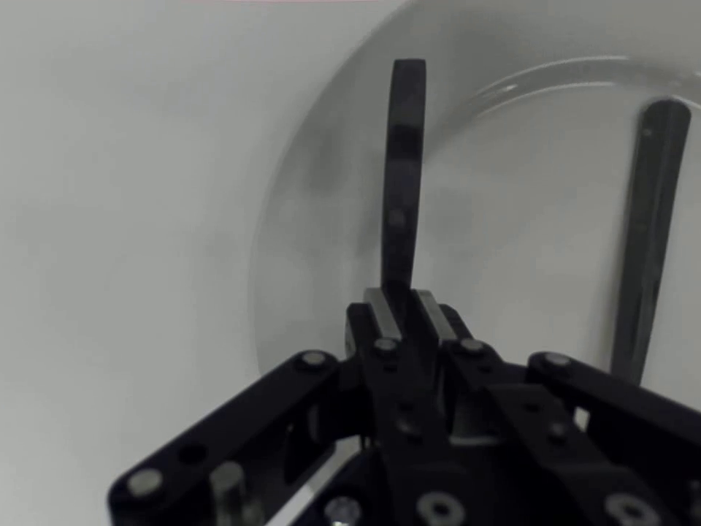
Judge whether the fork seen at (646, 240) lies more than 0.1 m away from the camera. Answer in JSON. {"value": true}
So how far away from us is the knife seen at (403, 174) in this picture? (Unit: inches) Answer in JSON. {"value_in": 7}
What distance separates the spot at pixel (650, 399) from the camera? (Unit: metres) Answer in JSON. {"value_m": 0.11}
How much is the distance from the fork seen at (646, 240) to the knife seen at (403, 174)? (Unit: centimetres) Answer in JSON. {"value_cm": 10}
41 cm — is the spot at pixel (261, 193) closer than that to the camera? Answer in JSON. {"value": true}
